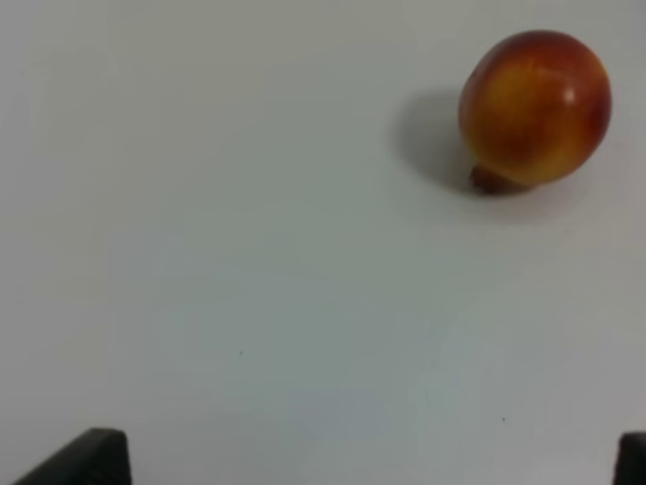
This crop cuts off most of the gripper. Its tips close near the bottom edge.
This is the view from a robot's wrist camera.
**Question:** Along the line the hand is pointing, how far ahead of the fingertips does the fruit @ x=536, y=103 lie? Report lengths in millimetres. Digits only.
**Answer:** 264

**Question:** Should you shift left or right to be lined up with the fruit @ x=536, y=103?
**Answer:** right

